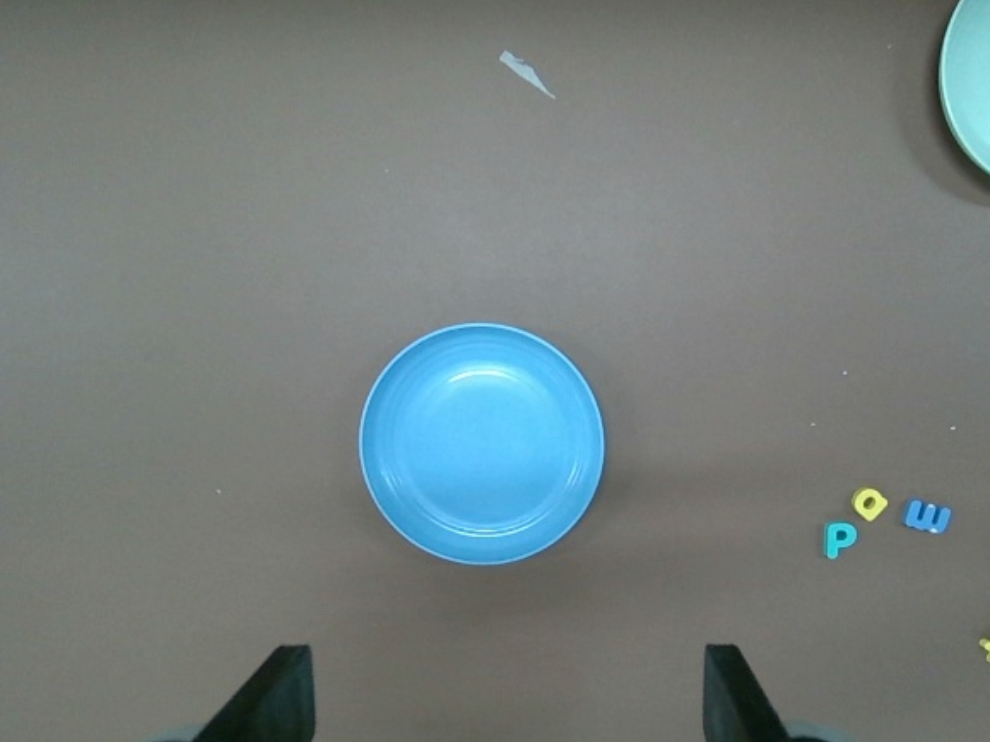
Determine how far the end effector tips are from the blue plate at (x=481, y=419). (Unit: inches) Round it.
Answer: 16 inches.
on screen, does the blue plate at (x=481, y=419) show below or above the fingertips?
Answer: Above.
